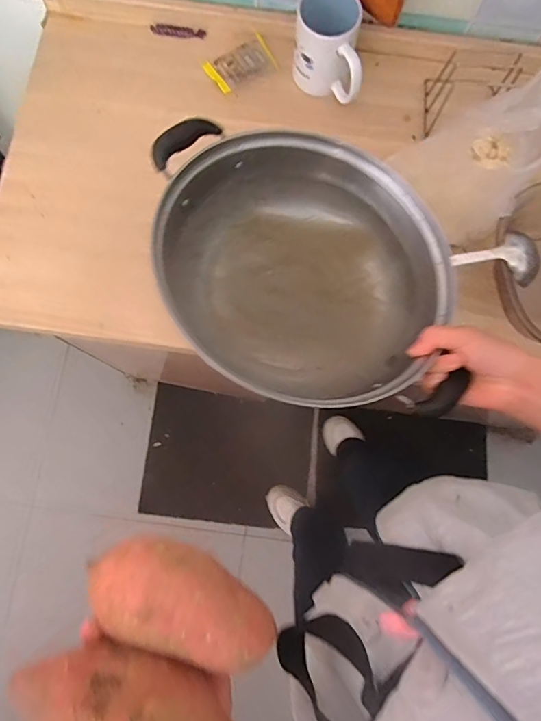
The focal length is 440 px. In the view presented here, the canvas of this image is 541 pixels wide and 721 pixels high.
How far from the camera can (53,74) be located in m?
0.616

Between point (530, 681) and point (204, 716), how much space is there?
21.2 cm

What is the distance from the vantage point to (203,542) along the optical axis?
1.145 metres

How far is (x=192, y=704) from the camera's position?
279 millimetres

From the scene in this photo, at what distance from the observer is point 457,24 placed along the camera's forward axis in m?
0.591

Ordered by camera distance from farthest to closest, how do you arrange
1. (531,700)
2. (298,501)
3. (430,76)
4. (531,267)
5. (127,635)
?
(298,501) → (430,76) → (531,267) → (127,635) → (531,700)

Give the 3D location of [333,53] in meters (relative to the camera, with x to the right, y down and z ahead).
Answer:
(0.079, -0.387, 0.555)

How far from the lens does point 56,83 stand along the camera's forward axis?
614 mm

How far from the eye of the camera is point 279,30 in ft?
2.009

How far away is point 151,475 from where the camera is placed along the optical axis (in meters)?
1.197

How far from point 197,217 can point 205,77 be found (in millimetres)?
329

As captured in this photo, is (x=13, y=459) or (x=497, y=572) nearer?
(x=497, y=572)

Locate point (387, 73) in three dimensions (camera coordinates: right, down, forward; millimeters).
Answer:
(169, -416, 638)

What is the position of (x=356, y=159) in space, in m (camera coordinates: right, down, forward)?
(0.084, -0.198, 0.432)

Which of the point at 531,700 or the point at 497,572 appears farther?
the point at 497,572

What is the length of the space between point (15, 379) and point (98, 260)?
3.494ft

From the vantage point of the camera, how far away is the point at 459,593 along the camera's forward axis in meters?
0.229

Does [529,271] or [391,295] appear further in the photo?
[529,271]

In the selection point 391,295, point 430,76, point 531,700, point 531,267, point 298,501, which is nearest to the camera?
point 531,700

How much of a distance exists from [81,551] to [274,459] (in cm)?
54.1

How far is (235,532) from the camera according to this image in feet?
3.839

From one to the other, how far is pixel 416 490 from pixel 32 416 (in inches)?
56.91

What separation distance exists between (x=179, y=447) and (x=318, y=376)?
882 mm
